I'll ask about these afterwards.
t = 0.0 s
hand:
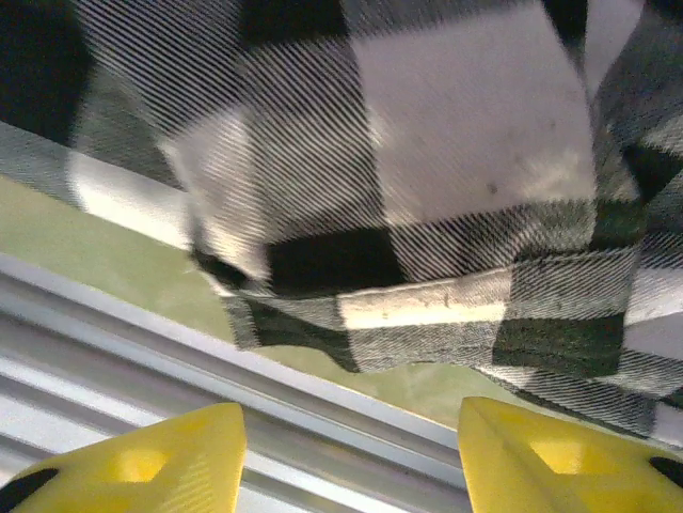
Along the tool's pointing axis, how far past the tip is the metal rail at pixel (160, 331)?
6.5 cm along the approach axis.
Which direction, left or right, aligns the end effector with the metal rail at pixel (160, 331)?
The answer is left.
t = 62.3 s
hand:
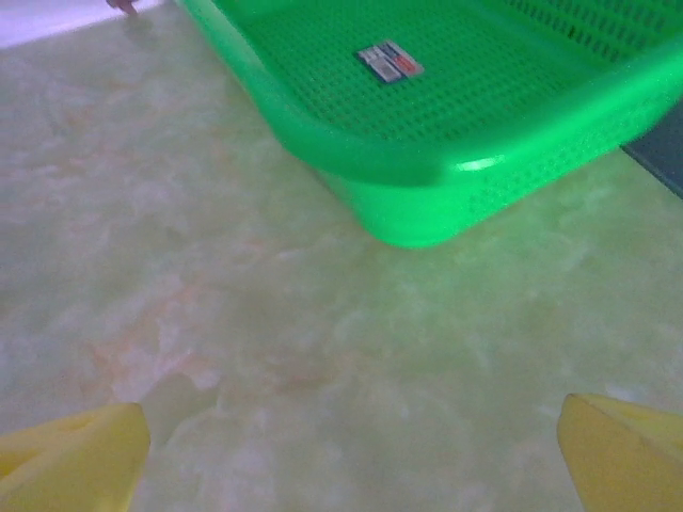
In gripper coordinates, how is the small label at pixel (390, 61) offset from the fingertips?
The fingertips need to go 3.2 cm to the right, 7.5 cm up and 27.6 cm forward.
